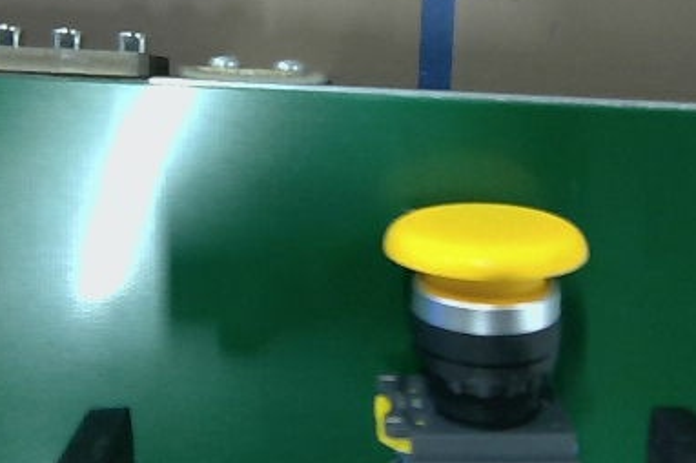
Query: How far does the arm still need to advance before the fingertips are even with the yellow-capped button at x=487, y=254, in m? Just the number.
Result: 0.019
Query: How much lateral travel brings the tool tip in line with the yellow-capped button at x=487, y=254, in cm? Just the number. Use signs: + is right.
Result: 2.0
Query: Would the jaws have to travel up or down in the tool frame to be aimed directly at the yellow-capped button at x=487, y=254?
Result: up
